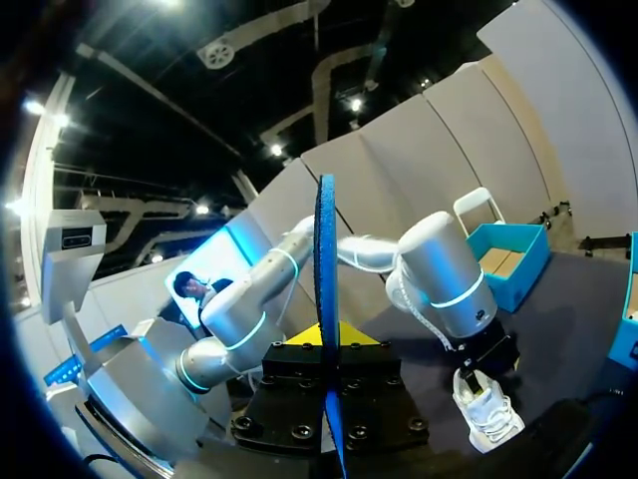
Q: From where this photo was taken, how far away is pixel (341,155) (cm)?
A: It's about 177.2 centimeters away.
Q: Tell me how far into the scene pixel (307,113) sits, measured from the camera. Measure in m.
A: Its depth is about 4.831 meters.
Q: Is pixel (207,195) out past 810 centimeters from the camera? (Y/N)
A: N
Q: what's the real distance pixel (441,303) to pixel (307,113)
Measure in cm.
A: My estimate is 590.1 centimeters.
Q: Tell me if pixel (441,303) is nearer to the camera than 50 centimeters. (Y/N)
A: Y
